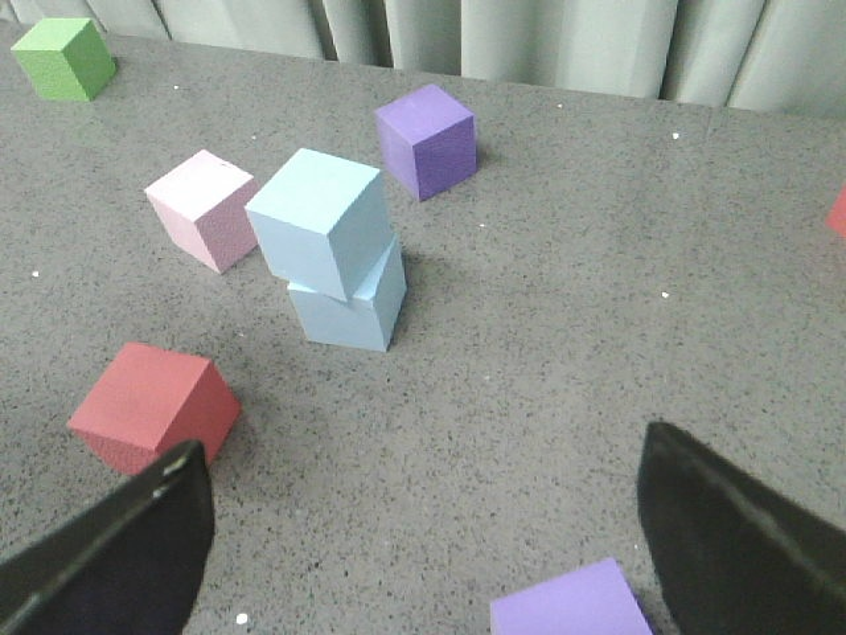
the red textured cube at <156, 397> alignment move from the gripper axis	Left: 156 mm, down: 113 mm.
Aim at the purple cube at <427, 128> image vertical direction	Up.
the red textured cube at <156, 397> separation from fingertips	304 mm.
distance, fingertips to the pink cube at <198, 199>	419 mm.
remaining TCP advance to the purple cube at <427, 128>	431 mm.
